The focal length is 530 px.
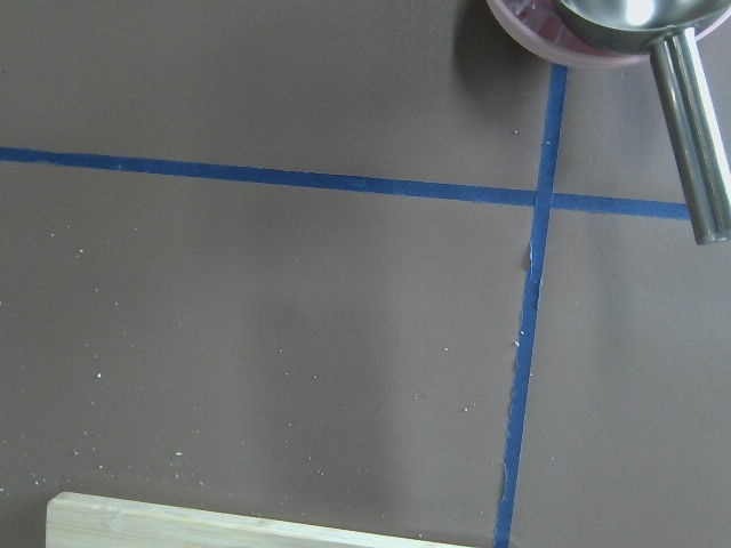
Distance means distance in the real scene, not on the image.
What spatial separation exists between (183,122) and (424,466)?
0.946 ft

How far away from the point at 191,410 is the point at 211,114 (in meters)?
0.208

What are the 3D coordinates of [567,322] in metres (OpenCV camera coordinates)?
(0.131, 0.033, 0.346)

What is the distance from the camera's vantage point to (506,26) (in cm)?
28.8

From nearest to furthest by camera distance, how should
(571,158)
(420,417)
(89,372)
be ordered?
(571,158), (420,417), (89,372)

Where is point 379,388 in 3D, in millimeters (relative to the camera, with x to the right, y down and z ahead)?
(9, 80, 362)

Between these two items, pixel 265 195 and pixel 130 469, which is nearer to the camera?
pixel 265 195

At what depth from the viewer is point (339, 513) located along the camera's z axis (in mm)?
371

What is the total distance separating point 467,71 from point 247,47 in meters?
0.148

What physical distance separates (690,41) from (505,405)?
0.232 metres

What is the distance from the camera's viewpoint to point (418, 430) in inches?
14.21

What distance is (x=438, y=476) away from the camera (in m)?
0.362

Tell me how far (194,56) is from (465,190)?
0.671ft

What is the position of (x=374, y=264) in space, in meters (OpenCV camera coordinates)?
(0.005, -0.005, 0.356)

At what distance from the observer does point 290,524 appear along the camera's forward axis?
371mm

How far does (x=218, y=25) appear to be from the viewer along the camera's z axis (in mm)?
356

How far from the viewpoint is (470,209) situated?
34.7cm

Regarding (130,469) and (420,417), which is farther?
(130,469)

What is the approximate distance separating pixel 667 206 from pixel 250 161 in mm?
273

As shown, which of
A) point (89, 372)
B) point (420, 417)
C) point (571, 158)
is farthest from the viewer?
point (89, 372)

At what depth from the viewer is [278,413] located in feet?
1.216

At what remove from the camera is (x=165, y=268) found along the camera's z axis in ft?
1.219
